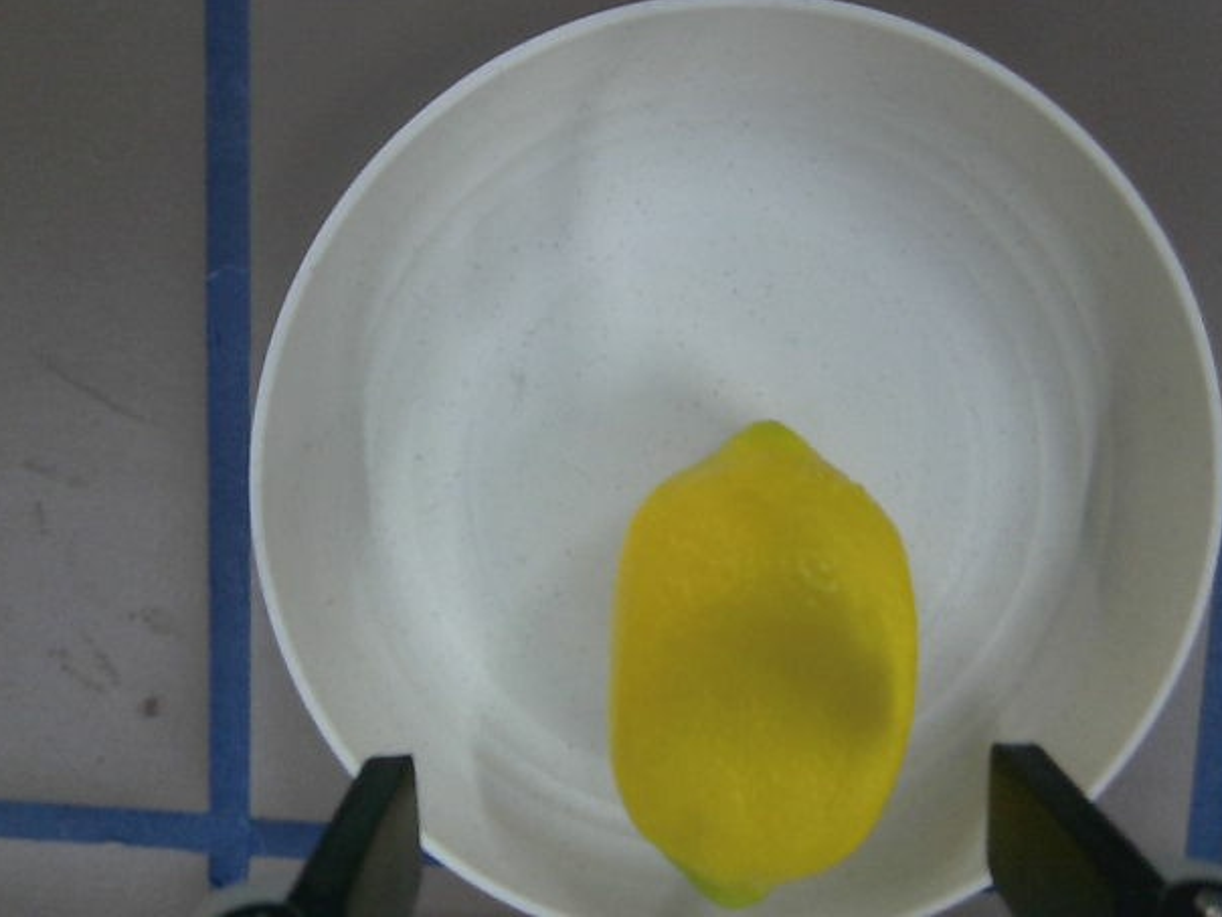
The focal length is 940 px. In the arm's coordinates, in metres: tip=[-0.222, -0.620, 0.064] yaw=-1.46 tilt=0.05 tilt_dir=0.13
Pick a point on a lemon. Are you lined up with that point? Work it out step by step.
Lemon: pixel (763, 660)
Spot straight below the gripper: (696, 766)
Gap right in the picture ≈ 0.011 m
Gap up in the picture ≈ 0.019 m
Picture right, in the arm's axes = (cos(yaw), sin(yaw)) = (cos(-1.46), sin(-1.46)) = (0.111, -0.994)
Picture up, in the arm's axes = (-sin(yaw), cos(yaw)) = (0.994, 0.111)
Move = gap right × picture right + gap up × picture up = 0.011 × (0.111, -0.994) + 0.019 × (0.994, 0.111) = (0.020, -0.009) m
Target = tip + move = (-0.222, -0.620) + (0.020, -0.009) = (-0.202, -0.629) m
Length of the move = √(0.020² + (-0.009)²) = 0.022 m
Lined up (within 0.02 m)? 0.022 ≥ 0.02, so no
